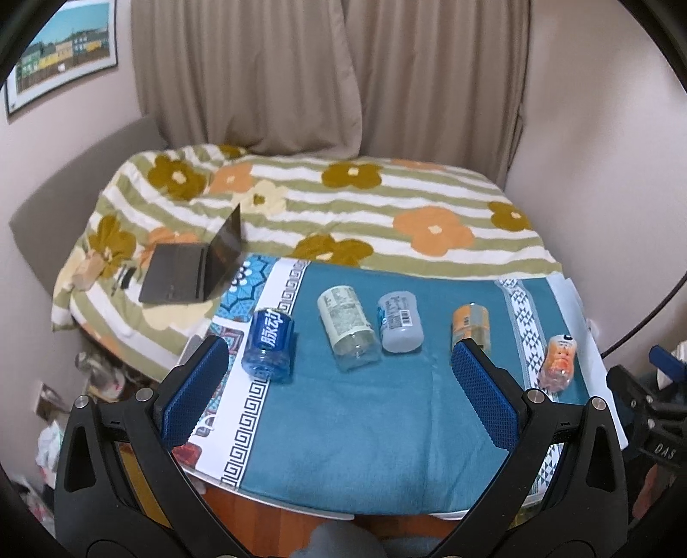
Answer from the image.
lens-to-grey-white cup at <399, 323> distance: 343 mm
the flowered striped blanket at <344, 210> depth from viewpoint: 953 mm
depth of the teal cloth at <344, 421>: 300 mm
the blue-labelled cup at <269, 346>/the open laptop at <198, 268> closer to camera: the blue-labelled cup
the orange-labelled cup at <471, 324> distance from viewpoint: 340 mm
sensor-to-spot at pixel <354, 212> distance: 947 mm
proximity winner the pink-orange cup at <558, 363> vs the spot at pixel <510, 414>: the spot at pixel <510, 414>
